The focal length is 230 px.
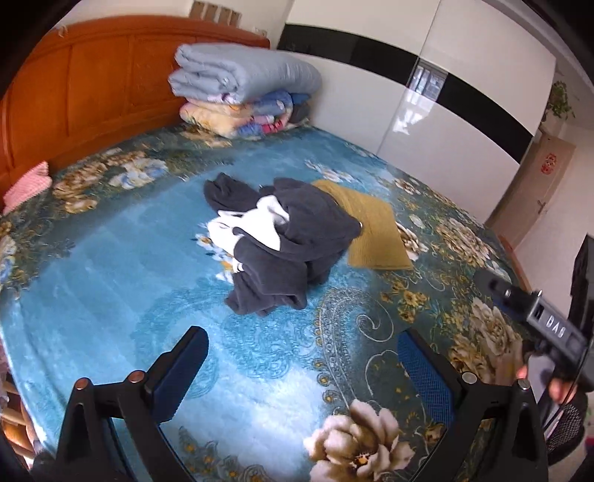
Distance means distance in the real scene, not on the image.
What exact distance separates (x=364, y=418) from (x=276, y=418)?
0.13 metres

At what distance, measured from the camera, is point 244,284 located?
0.32 metres

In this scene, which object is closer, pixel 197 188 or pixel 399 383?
pixel 399 383

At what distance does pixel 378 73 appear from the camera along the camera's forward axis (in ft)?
3.70

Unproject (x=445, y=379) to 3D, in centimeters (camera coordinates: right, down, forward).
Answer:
(5.5, 4.5, 6.6)

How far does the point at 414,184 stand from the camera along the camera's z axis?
3.613ft

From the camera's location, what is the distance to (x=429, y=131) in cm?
122.3

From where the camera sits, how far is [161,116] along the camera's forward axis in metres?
0.77

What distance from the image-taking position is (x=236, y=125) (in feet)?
2.74

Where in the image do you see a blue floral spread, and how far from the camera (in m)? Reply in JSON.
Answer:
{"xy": [111, 296], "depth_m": 0.280}

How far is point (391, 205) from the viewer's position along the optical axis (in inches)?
31.14

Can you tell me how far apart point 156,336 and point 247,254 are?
0.601 ft

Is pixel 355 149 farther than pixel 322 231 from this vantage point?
Yes

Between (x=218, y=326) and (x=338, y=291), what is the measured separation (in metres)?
0.23

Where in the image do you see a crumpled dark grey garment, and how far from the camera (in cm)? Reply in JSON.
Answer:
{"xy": [283, 245], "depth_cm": 33.5}

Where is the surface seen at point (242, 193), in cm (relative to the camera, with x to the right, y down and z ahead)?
(-14.2, -17.0, 54.5)

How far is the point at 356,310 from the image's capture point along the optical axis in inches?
16.06

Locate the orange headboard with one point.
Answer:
[93,96]

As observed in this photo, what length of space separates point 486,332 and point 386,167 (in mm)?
1013

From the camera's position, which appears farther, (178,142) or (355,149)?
(355,149)

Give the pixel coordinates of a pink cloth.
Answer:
(30, 185)
